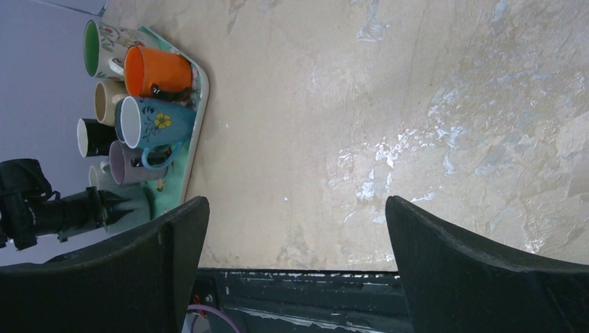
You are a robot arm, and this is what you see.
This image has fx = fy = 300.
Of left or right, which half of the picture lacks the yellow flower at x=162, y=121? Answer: right
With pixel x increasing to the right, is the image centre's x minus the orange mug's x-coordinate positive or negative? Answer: positive
